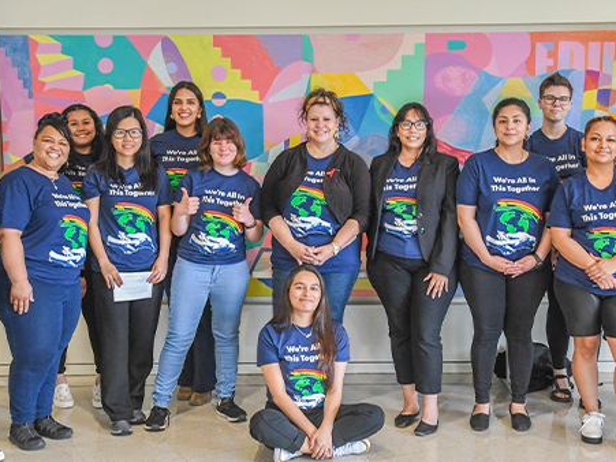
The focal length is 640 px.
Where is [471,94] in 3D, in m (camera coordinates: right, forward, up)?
(0.98, 3.78, 0.81)

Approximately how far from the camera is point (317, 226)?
9.82 ft

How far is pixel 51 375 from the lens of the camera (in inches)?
117

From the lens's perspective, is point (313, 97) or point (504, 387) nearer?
point (313, 97)

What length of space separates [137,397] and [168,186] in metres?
1.04

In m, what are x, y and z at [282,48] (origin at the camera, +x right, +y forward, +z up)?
(-0.15, 3.80, 1.08)

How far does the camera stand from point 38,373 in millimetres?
2846

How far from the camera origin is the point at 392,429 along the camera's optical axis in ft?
9.99

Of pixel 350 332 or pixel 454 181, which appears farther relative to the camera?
pixel 350 332

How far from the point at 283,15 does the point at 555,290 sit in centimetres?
220

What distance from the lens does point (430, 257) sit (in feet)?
9.65

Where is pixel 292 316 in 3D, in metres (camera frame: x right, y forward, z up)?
(-0.06, 2.81, -0.37)

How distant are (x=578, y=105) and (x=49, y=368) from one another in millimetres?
3195

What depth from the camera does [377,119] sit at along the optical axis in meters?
3.83

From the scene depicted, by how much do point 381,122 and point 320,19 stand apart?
2.30ft

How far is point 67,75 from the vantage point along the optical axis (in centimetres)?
385

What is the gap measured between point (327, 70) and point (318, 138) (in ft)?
3.13

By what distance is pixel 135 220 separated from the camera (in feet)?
9.76

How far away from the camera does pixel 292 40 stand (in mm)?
3797

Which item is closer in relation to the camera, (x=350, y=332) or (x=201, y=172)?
(x=201, y=172)

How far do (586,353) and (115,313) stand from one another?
213 centimetres
